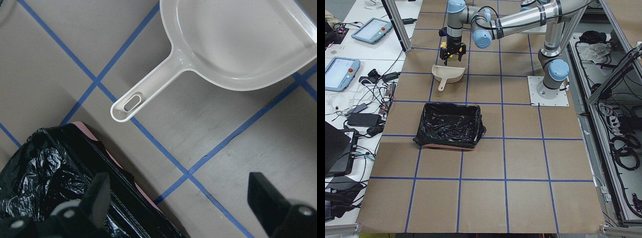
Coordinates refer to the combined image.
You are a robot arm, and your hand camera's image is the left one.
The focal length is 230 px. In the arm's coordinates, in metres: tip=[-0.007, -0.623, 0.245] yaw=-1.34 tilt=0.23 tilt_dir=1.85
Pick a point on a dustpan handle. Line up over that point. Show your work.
Dustpan handle: at (148, 89)
Spot straight below the gripper: (206, 110)
Offset right in the image ≈ -0.073 m
Offset up in the image ≈ 0.044 m
Image right, in the arm's axes = (cos(yaw), sin(yaw)) = (cos(-1.34), sin(-1.34)) = (0.229, -0.973)
Image up, in the arm's axes = (-sin(yaw), cos(yaw)) = (0.973, 0.229)
Move = offset right * image right + offset up * image up = -0.073 * (0.229, -0.973) + 0.044 * (0.973, 0.229) = (0.026, 0.081) m
Goal = tip + move = (-0.007, -0.623) + (0.026, 0.081) = (0.019, -0.542) m
Distance to move = sqrt(0.026^2 + 0.081^2) = 0.085 m
Lined up before the move (within 0.02 m)? 0.085 >= 0.02, so no
